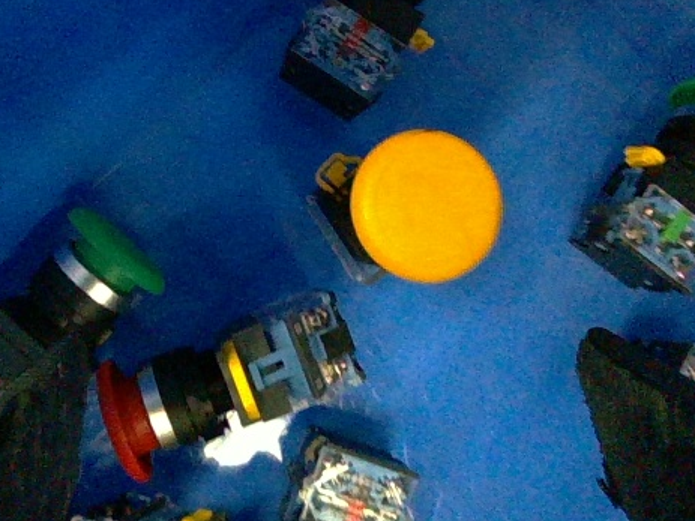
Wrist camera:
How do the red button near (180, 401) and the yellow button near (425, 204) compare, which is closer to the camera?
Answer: The yellow button.
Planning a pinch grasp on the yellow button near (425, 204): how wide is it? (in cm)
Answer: 3.7 cm.
